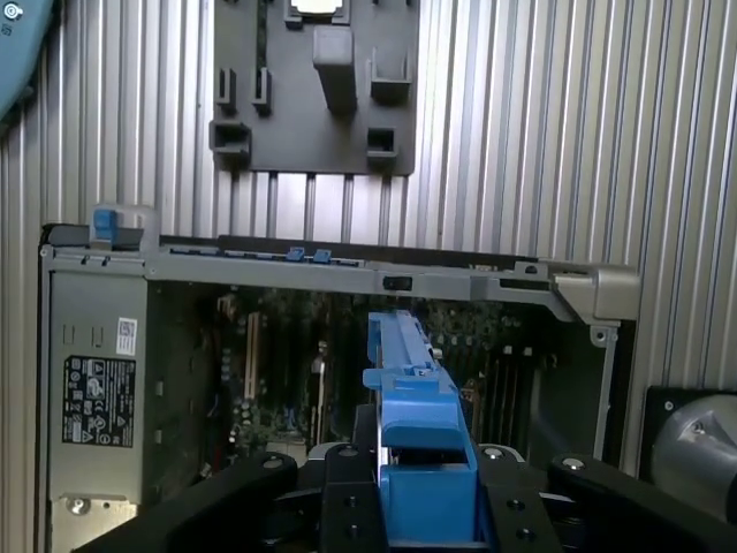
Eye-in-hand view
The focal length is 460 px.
Are the camera and point [67, 455] separated by more than 14 centimeters? yes
Point [690, 173] — depth (centimeters)? Reply in plain English. I'd say 48.0 centimeters.
closer one? point [263, 439] / point [57, 452]
Reply in plain English. Closer: point [57, 452]
does the camera sit more than 70 centimeters from point [139, 502] no
Point [519, 505] or point [98, 482], farther from camera? Reply in plain English. Point [98, 482] is the farther one.
